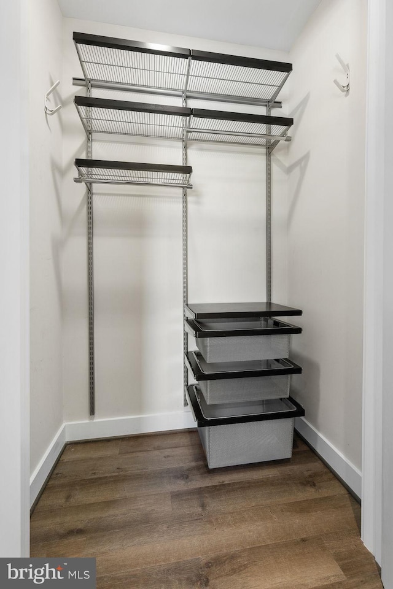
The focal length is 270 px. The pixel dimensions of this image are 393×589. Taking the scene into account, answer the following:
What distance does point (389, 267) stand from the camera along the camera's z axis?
2.89 feet

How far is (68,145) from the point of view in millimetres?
1526

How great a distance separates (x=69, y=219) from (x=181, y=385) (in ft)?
3.88

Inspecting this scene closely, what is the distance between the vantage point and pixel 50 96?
4.44ft

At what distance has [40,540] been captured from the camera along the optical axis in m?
0.96

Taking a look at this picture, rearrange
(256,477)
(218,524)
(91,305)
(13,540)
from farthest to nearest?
(91,305)
(256,477)
(218,524)
(13,540)

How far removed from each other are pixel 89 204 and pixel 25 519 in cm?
140

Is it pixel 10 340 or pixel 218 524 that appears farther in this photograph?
pixel 218 524

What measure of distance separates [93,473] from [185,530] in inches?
21.8

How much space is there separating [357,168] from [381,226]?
41cm

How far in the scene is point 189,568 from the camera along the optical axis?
34.1 inches

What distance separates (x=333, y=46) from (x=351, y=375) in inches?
61.4

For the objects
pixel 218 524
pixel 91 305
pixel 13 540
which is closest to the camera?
pixel 13 540

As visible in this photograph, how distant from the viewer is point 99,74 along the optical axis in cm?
150

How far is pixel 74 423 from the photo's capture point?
157 cm

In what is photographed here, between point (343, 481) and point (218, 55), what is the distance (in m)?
2.07

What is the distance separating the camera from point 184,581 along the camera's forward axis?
2.72ft

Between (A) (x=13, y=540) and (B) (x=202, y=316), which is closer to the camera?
(A) (x=13, y=540)

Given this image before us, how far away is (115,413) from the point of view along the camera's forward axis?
162cm

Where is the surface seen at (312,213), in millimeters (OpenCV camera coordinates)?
(643, -446, 1493)

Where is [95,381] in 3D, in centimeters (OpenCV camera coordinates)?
(-59, 51, 159)

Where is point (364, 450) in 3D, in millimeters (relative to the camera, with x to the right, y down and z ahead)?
(597, 553, 960)

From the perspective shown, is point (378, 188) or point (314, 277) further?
point (314, 277)
